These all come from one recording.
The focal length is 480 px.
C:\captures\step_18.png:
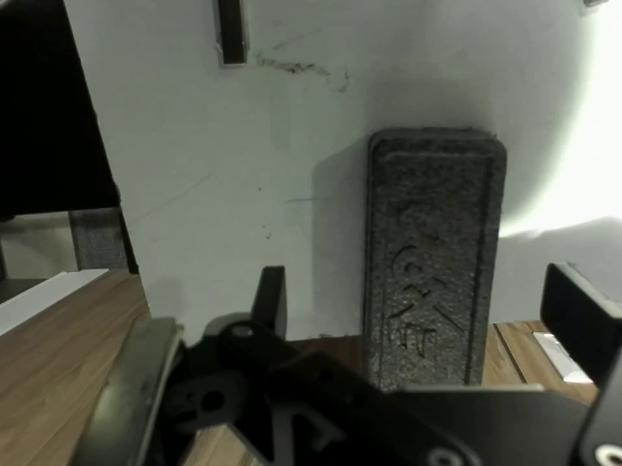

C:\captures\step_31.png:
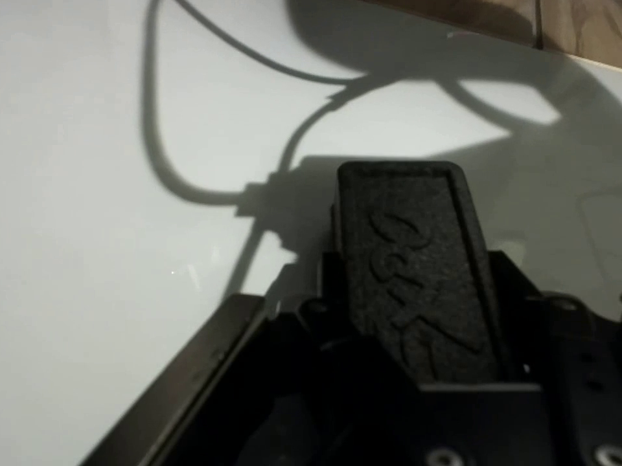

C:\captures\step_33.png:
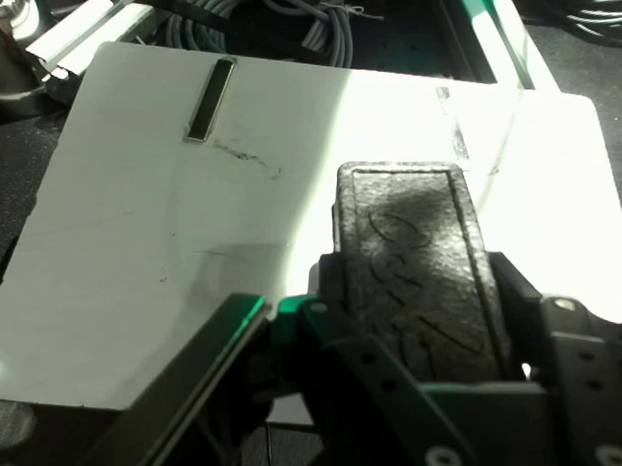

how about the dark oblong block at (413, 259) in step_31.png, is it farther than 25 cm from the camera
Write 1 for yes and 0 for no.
0
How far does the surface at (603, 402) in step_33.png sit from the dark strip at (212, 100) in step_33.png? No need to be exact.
24 cm
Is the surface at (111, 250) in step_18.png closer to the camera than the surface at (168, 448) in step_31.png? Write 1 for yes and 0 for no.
0
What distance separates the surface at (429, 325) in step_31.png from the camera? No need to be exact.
13 cm
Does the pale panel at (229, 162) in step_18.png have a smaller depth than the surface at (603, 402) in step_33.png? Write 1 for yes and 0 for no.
0
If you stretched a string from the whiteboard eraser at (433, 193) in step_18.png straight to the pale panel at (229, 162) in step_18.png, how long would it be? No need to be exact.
9 cm
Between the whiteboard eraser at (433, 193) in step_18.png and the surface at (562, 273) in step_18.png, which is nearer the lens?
the surface at (562, 273) in step_18.png
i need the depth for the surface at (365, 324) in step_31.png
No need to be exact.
13 cm
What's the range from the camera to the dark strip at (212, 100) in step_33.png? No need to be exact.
27 cm
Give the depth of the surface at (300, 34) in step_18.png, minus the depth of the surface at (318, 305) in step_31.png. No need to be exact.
8 cm
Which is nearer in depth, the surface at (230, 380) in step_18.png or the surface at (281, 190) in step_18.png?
the surface at (230, 380) in step_18.png
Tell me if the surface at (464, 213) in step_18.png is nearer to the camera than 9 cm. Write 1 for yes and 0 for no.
0
